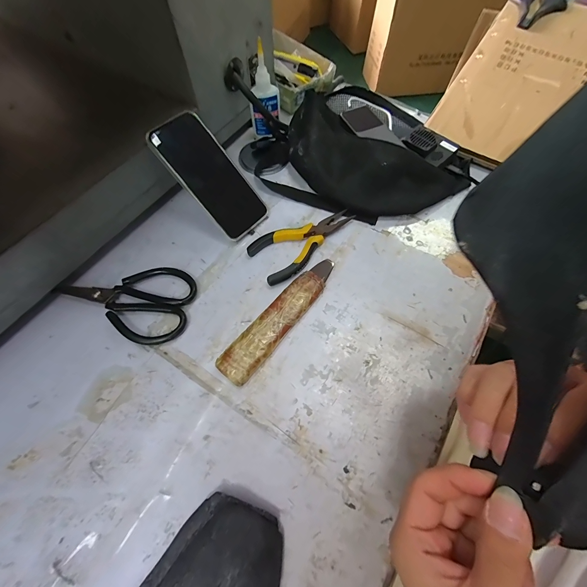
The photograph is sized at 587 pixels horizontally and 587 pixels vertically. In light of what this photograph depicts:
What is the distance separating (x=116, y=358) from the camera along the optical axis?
1.064 ft

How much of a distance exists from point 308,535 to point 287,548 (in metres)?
0.020

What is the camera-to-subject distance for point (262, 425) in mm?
293

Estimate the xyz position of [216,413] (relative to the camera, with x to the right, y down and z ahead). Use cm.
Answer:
(-8.3, 12.8, 29.8)

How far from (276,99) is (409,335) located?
40.3 centimetres

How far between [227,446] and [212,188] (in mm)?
313

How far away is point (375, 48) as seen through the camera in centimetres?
171.1

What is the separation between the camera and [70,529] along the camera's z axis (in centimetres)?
25.4

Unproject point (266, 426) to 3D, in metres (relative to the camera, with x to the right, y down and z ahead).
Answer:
(-0.029, 0.140, 0.293)

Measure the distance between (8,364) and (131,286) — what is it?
15.5 cm

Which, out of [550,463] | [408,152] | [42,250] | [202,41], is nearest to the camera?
[550,463]

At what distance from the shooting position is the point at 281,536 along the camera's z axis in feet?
0.813

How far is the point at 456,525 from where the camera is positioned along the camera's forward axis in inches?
7.43

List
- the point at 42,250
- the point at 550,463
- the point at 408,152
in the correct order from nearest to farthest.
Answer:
the point at 550,463, the point at 42,250, the point at 408,152

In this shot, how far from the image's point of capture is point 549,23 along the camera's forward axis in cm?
63.3

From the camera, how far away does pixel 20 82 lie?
0.401m

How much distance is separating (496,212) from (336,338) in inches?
8.79

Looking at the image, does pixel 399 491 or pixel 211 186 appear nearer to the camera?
pixel 399 491

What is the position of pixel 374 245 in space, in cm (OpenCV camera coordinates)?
(11.3, -6.8, 39.2)

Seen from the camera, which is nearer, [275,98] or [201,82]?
[201,82]

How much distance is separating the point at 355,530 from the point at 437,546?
10.1 cm

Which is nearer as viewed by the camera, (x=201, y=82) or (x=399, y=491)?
(x=399, y=491)

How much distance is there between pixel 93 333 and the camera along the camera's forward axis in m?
0.336
